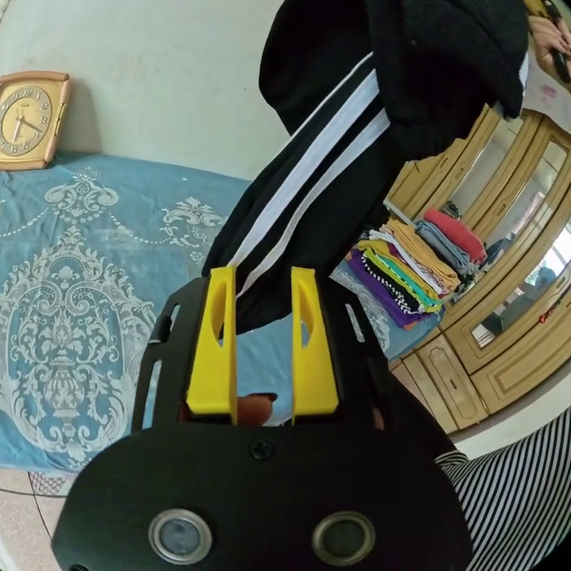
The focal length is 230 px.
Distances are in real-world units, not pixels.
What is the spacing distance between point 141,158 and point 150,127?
0.16 meters

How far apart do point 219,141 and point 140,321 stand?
3.226ft

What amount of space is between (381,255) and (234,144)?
919 mm

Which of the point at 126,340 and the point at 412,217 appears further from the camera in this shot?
the point at 412,217

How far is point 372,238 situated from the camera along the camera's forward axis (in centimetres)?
104.0

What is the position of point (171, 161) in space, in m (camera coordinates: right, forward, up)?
(-0.552, 0.932, 0.617)

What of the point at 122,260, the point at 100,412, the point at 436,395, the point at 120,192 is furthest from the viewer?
the point at 436,395

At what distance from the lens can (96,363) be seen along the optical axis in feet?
1.04

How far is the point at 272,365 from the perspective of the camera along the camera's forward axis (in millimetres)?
511

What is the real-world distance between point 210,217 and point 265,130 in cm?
65.3

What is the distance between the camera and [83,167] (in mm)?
607

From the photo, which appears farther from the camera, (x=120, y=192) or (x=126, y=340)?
(x=120, y=192)

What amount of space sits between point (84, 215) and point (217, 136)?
0.76 metres

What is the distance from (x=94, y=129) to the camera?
61.3 centimetres

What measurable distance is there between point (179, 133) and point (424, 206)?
1817 mm

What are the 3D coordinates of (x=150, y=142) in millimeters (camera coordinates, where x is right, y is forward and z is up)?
(-617, 808, 666)

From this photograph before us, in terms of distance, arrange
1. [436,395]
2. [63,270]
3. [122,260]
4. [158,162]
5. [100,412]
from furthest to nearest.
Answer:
[436,395]
[158,162]
[122,260]
[63,270]
[100,412]

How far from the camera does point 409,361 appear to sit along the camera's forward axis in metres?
1.78

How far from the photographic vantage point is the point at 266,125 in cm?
103.2

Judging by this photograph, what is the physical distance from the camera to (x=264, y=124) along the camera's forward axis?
1025mm

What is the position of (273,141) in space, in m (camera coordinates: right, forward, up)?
(-0.051, 1.122, 0.807)

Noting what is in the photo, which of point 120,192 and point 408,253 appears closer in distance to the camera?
point 120,192

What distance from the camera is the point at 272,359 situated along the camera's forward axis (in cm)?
52.1
